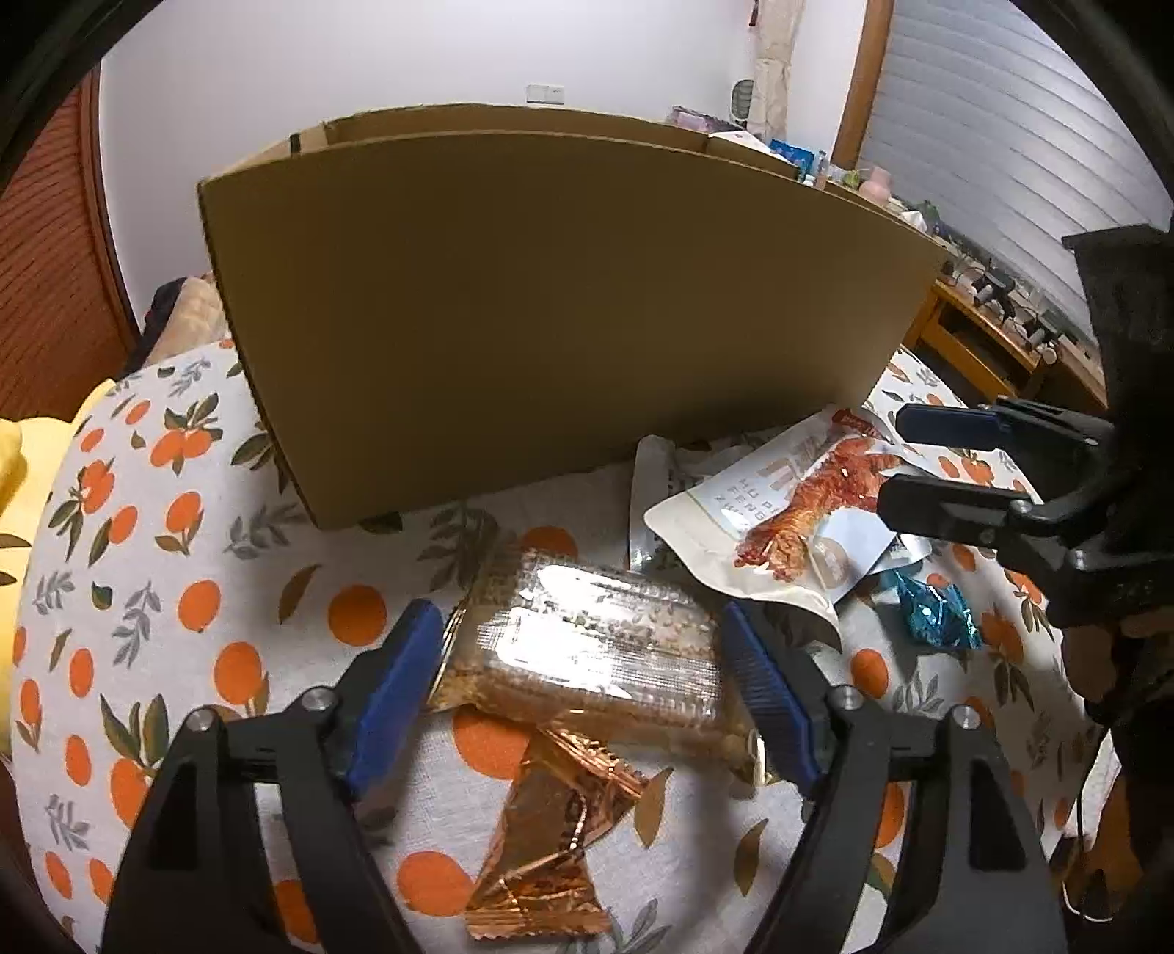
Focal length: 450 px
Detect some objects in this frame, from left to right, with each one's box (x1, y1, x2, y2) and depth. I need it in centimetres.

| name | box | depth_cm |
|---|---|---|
| brown cardboard box | [200, 107, 944, 528] | 9.8 |
| white snack pouch | [644, 408, 923, 625] | 13.5 |
| pink bottle | [858, 167, 892, 208] | 109.3 |
| blue wrapped candy | [892, 570, 982, 650] | 13.0 |

